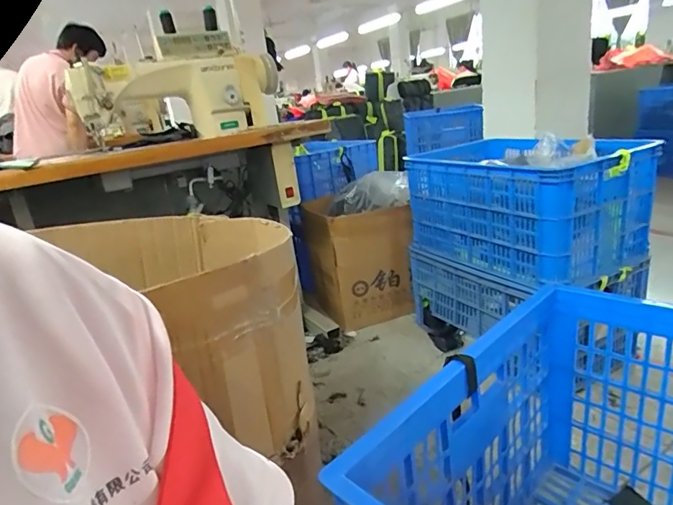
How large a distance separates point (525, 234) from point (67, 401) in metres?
1.090

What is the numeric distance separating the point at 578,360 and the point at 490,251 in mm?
426

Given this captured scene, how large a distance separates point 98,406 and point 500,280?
1161 millimetres

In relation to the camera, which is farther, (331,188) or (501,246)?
(331,188)

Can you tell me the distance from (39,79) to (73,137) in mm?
298

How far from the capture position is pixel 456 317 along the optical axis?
138.8cm

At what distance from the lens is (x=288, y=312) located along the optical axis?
0.635 m

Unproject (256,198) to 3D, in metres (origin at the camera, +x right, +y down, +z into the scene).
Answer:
(-0.271, -0.181, 1.548)

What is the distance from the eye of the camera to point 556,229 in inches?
41.30

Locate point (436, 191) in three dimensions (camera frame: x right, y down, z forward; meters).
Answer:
(0.298, -0.181, 1.361)

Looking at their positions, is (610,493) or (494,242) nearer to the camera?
(610,493)

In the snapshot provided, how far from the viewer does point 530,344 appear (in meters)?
0.800

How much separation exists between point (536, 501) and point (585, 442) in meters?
0.202

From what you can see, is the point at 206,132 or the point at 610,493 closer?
the point at 610,493

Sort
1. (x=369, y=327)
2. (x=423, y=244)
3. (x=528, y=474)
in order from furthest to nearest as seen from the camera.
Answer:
(x=369, y=327)
(x=423, y=244)
(x=528, y=474)

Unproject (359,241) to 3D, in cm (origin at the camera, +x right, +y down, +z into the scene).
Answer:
(7.8, -3.8, 156.9)

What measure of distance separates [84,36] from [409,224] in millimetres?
1877

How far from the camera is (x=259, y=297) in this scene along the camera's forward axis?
56.1 cm

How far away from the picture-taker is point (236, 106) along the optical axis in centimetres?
135.5

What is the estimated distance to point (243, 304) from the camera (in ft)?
1.739

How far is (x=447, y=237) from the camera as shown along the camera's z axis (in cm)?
137.9

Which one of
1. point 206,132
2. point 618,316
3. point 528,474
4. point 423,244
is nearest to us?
point 618,316

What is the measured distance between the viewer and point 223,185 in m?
1.678
